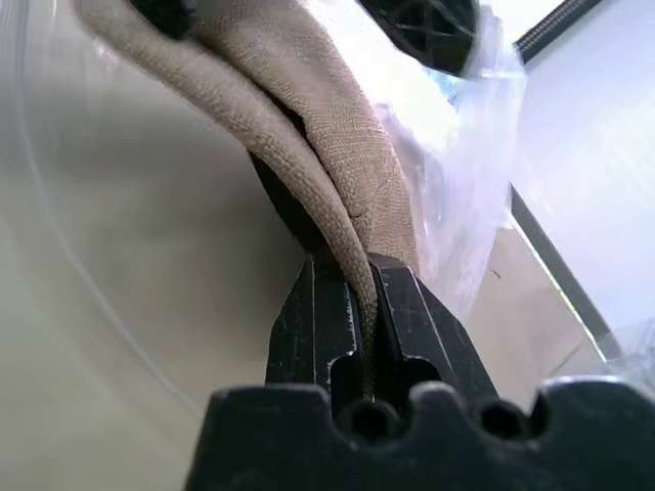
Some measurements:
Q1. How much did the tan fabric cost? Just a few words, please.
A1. Can't tell from the photo.

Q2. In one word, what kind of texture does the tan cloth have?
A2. Woven

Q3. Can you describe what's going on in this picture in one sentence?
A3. A black gripper is pinching a folded piece of tan woven fabric, with clear crinkled plastic and a pale surface around it.

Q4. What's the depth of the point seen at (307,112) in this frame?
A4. 3.8 inches.

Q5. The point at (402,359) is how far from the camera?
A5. 2.5 inches.

